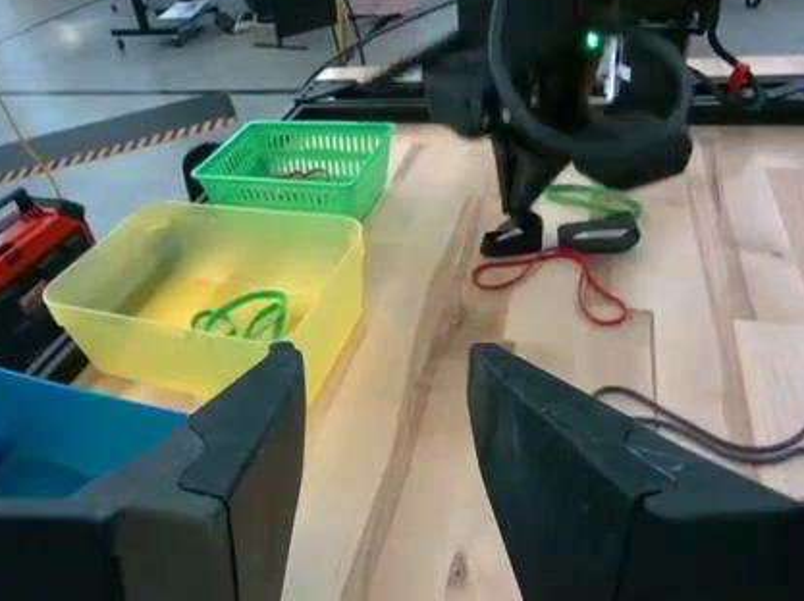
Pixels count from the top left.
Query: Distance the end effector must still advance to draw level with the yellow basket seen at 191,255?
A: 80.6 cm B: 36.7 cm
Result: B
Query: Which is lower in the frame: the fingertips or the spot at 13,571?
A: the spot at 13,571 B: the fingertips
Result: A
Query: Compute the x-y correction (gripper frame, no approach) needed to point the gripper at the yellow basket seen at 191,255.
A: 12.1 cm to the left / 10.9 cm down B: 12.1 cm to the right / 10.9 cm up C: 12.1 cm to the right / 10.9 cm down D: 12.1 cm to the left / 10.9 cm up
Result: A
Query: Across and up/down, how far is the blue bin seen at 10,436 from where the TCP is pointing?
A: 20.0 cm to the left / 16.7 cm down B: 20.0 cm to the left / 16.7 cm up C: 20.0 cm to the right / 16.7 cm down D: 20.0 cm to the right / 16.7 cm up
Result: A
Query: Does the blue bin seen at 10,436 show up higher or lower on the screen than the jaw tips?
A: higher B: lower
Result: B
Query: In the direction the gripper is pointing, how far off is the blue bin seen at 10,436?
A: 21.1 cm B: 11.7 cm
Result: A
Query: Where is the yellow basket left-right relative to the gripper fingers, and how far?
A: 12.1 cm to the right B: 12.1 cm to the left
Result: B
